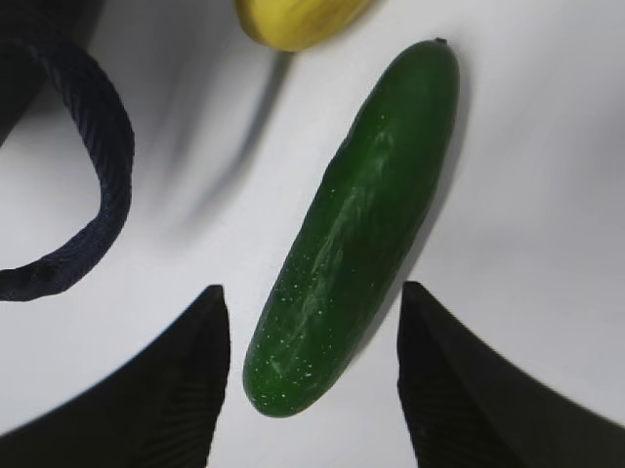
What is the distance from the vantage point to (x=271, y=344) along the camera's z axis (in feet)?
0.680

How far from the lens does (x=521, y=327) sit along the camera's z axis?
0.682 ft

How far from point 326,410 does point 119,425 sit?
196 mm

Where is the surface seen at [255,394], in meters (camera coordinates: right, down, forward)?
(-0.027, 0.080, 0.215)

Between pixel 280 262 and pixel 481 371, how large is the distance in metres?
0.167

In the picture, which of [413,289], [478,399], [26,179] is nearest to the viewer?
[478,399]

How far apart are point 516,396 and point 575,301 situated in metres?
0.150

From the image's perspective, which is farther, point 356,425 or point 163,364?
point 356,425

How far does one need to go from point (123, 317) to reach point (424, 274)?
0.172 metres

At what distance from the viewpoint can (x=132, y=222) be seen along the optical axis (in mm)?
264

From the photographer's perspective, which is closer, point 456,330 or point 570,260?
point 456,330

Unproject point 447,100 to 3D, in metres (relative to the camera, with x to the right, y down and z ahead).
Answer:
(0.049, -0.042, 0.177)

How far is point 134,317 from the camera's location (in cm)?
27.3

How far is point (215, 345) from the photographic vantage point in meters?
0.103

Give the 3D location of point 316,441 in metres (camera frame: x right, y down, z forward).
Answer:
(0.001, 0.116, 0.248)

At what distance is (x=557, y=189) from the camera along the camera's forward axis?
196mm

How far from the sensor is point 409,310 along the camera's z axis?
10.2cm

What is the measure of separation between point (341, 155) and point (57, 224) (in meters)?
0.183

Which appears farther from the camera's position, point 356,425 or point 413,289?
point 356,425

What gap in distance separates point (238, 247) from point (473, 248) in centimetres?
11.4

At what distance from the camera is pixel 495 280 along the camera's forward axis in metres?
0.208

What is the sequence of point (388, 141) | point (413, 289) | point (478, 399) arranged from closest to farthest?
point (478, 399), point (413, 289), point (388, 141)

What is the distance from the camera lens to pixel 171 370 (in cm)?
8.0
